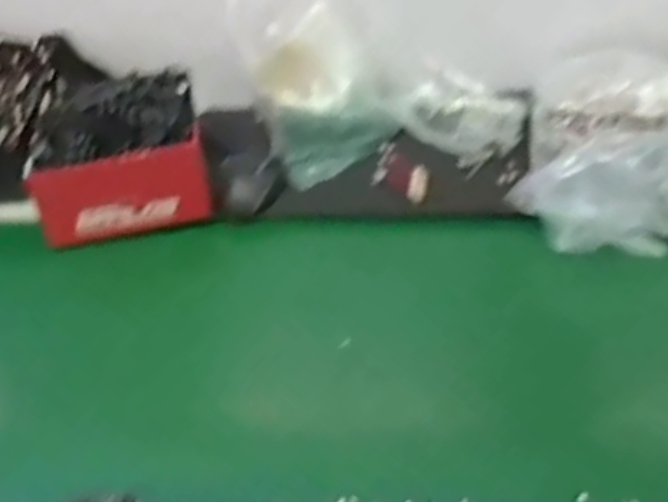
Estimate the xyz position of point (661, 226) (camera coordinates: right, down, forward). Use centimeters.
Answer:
(32.6, -2.1, 83.2)

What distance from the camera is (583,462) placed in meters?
0.964

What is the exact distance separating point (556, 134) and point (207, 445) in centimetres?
56.3

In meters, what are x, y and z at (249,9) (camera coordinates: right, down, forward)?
(-0.127, -0.351, 1.265)

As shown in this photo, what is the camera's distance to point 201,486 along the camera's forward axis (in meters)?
0.983

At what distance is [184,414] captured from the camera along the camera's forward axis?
0.985 metres

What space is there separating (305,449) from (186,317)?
0.226m

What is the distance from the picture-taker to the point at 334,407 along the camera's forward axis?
1.005 metres

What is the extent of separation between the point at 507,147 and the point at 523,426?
14.19 inches

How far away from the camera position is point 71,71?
112.7 cm

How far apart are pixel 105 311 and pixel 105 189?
0.154 meters

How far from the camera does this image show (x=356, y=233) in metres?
0.937

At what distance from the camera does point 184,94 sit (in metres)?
1.042

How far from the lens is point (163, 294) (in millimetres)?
965

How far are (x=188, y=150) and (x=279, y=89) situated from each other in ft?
0.550

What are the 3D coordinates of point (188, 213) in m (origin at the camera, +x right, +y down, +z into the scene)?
(-0.166, -0.040, 0.940)

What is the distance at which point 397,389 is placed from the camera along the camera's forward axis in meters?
0.994

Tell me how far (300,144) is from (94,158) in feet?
0.807
